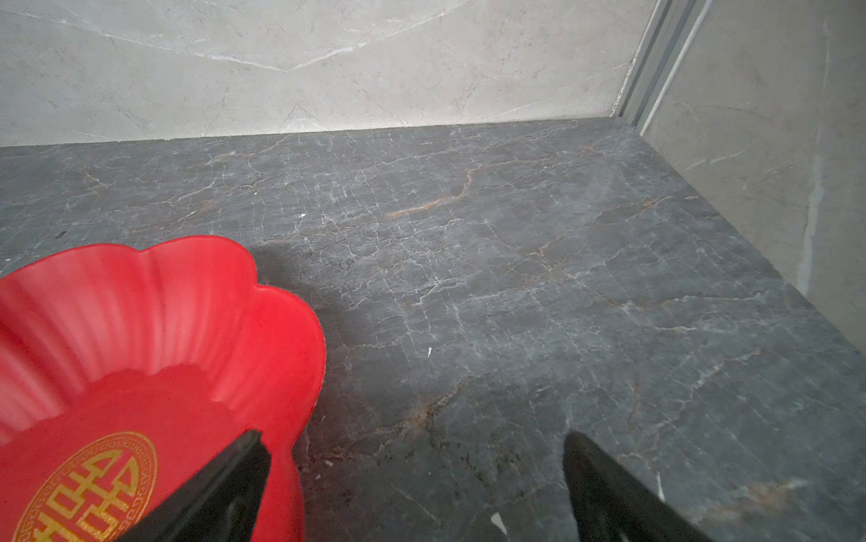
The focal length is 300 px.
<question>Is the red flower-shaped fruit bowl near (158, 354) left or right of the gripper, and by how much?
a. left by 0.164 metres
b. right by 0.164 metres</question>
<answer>a.</answer>
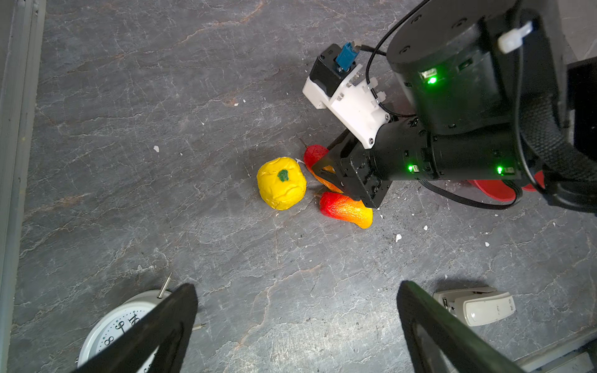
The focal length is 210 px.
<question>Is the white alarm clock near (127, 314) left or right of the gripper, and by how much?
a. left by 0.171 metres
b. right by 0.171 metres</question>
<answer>a.</answer>
